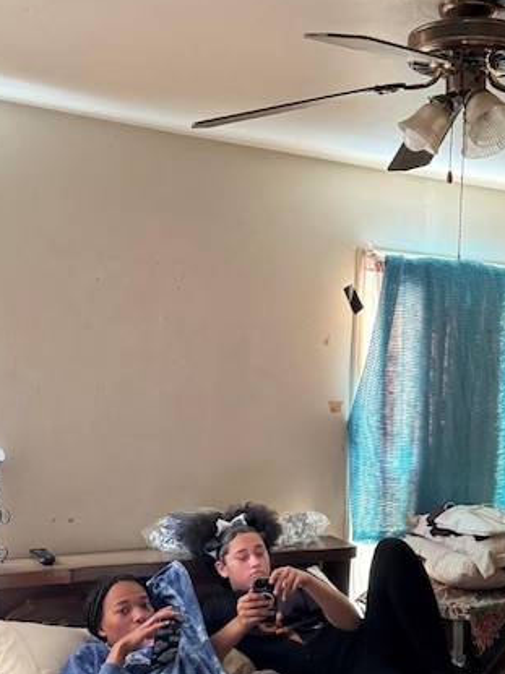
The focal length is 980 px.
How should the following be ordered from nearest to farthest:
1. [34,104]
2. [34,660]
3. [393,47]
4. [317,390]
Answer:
[393,47]
[34,660]
[34,104]
[317,390]

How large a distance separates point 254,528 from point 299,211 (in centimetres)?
143

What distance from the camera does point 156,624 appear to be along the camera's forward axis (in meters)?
2.94

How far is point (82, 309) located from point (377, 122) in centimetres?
133

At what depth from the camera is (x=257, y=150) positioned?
4.17 m

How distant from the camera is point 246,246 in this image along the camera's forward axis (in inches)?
163

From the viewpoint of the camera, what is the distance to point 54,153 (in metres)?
3.71

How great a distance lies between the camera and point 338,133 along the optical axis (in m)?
3.90

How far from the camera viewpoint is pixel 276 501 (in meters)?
4.21

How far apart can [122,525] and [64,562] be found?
13.7 inches

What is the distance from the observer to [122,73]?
127 inches

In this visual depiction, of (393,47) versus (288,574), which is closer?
(393,47)

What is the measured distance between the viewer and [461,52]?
2.28 metres

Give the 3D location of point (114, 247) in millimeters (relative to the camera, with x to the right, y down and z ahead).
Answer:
(-535, -349, 3826)

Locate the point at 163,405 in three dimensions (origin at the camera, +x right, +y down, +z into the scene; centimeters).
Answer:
(-35, 27, 393)

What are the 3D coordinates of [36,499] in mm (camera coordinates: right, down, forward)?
(-790, 595, 3653)

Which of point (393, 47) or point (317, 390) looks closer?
point (393, 47)

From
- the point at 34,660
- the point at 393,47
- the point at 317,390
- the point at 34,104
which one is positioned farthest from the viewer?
the point at 317,390

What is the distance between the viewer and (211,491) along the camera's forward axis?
403 cm

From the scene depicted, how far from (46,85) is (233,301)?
118 centimetres

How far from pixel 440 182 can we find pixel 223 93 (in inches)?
65.3

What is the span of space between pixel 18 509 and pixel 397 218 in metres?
2.15
